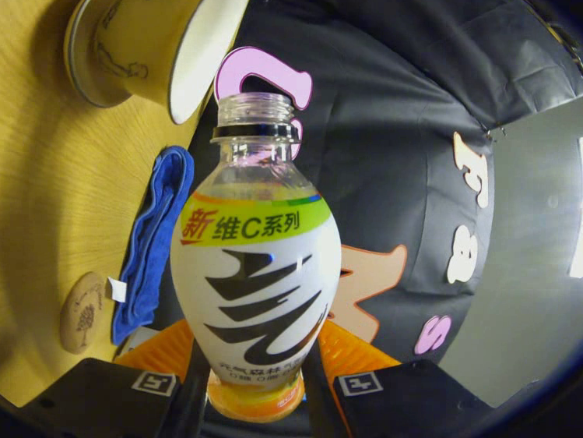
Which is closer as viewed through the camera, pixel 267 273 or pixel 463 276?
pixel 267 273

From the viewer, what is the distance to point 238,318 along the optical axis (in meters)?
0.072

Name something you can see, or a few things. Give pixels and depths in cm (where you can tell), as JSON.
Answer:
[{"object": "water bottle", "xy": [256, 266]}, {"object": "blue towel", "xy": [150, 242], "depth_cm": 28.9}, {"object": "coaster", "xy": [82, 311], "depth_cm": 13.5}]

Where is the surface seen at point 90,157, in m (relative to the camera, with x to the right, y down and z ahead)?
(-0.129, -0.043, 0.119)

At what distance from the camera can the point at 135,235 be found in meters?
0.273

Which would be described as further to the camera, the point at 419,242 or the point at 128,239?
the point at 419,242

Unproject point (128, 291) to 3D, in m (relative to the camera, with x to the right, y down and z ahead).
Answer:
(-0.200, 0.108, 0.256)

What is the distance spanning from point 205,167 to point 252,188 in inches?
23.72

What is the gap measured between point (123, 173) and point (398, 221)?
29.19 inches

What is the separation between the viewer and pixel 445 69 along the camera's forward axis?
27.90 inches

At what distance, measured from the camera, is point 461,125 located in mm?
928

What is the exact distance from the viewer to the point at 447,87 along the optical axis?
0.803 m

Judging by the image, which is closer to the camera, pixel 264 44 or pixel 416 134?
pixel 264 44

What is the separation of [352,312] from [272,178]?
2.293 ft

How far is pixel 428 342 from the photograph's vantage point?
0.854 metres

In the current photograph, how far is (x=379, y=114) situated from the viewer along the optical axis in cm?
78.9

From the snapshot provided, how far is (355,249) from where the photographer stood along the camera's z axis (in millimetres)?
675

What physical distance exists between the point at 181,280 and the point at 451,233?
1011 mm
